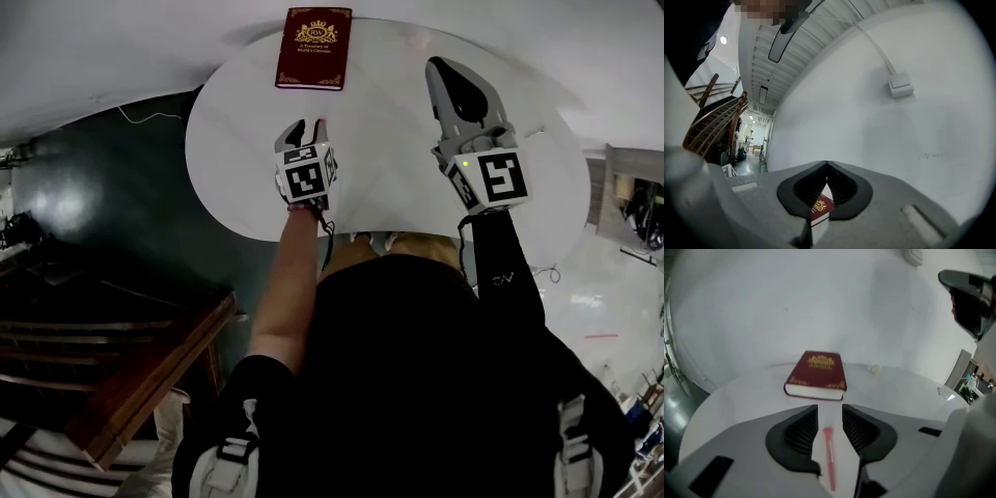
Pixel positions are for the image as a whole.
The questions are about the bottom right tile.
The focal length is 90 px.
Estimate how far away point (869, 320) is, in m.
0.336
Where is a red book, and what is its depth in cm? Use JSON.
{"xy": [815, 375], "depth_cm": 24.7}
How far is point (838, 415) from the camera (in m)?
0.197
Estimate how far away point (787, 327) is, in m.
0.347
